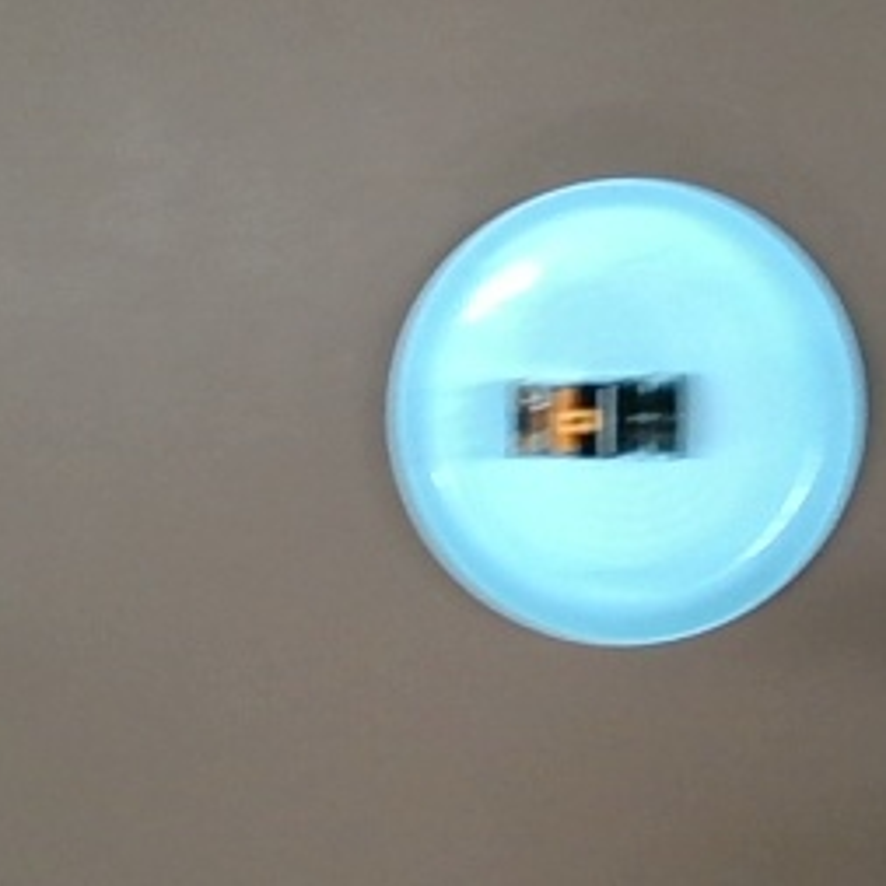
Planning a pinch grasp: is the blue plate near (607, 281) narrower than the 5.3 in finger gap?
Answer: No.
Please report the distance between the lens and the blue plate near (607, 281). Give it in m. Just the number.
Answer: 0.544
